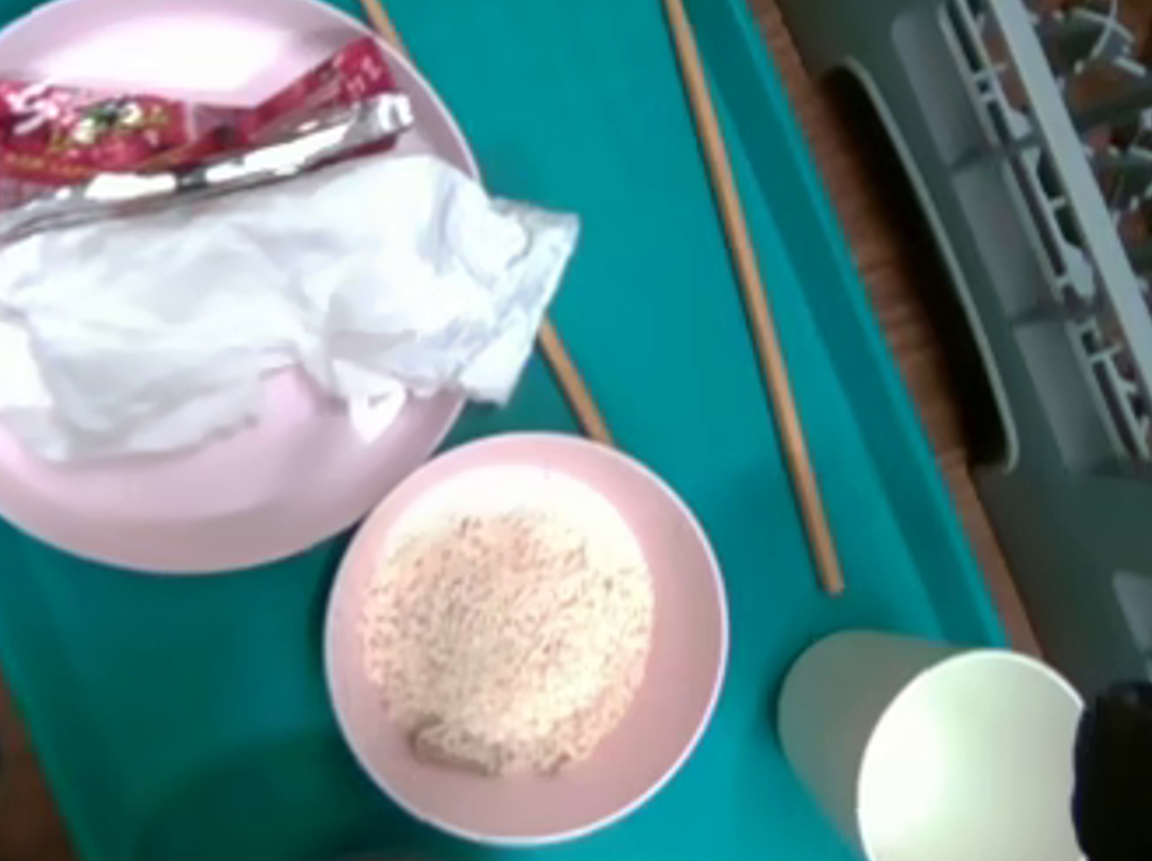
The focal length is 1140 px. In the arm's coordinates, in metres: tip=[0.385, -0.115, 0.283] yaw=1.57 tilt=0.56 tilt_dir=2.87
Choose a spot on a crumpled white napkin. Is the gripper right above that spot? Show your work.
Crumpled white napkin: at (204, 299)
Going straight down, the gripper lands at: (395, 505)
Offset right in the picture ≈ -0.056 m
Offset up in the picture ≈ 0.059 m
Picture right, in the arm's axes = (cos(yaw), sin(yaw)) = (cos(1.57), sin(1.57)) = (0.001, 1.000)
Picture up, in the arm's axes = (-sin(yaw), cos(yaw)) = (-1.000, 0.001)
Move = offset right · picture right + offset up · picture up = -0.056 · (0.001, 1.000) + 0.059 · (-1.000, 0.001) = (-0.059, -0.056) m
New position = tip + move = (0.385, -0.115) + (-0.059, -0.056) = (0.326, -0.171) m
Distance to move = √((-0.059)² + (-0.056)²) = 0.081 m
Lined up (within 0.02 m)? 0.081 ≥ 0.02, so no
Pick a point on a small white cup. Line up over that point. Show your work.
Small white cup: at (964, 782)
Going straight down, the gripper lands at: (395, 505)
Offset right in the picture ≈ 0.158 m
Offset up in the picture ≈ -0.075 m
Picture right, in the arm's axes = (cos(yaw), sin(yaw)) = (cos(1.57), sin(1.57)) = (0.001, 1.000)
Picture up, in the arm's axes = (-sin(yaw), cos(yaw)) = (-1.000, 0.001)
Move = offset right · picture right + offset up · picture up = 0.158 · (0.001, 1.000) + (-0.075) · (-1.000, 0.001) = (0.075, 0.158) m
New position = tip + move = (0.385, -0.115) + (0.075, 0.158) = (0.460, 0.043) m
Distance to move = √(0.075² + 0.158²) = 0.175 m
Lined up to begin with (within 0.02 m)? 0.175 ≥ 0.02, so no
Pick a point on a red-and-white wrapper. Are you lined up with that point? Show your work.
Red-and-white wrapper: at (169, 124)
Going straight down, the gripper lands at: (395, 505)
Offset right in the picture ≈ -0.072 m
Offset up in the picture ≈ 0.116 m
Picture right, in the arm's axes = (cos(yaw), sin(yaw)) = (cos(1.57), sin(1.57)) = (0.001, 1.000)
Picture up, in the arm's axes = (-sin(yaw), cos(yaw)) = (-1.000, 0.001)
Move = offset right · picture right + offset up · picture up = -0.072 · (0.001, 1.000) + 0.116 · (-1.000, 0.001) = (-0.116, -0.072) m
New position = tip + move = (0.385, -0.115) + (-0.116, -0.072) = (0.269, -0.187) m
Distance to move = √((-0.116)² + (-0.072)²) = 0.137 m
Lined up (within 0.02 m)? 0.137 ≥ 0.02, so no
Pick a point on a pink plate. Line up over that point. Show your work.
Pink plate: at (15, 439)
Going straight down, the gripper lands at: (395, 505)
Offset right in the picture ≈ -0.114 m
Offset up in the picture ≈ 0.017 m
Picture right, in the arm's axes = (cos(yaw), sin(yaw)) = (cos(1.57), sin(1.57)) = (0.001, 1.000)
Picture up, in the arm's axes = (-sin(yaw), cos(yaw)) = (-1.000, 0.001)
Move = offset right · picture right + offset up · picture up = -0.114 · (0.001, 1.000) + 0.017 · (-1.000, 0.001) = (-0.017, -0.114) m
New position = tip + move = (0.385, -0.115) + (-0.017, -0.114) = (0.368, -0.229) m
Distance to move = √((-0.017)² + (-0.114)²) = 0.115 m
Lined up to begin with (within 0.02 m)? 0.115 ≥ 0.02, so no
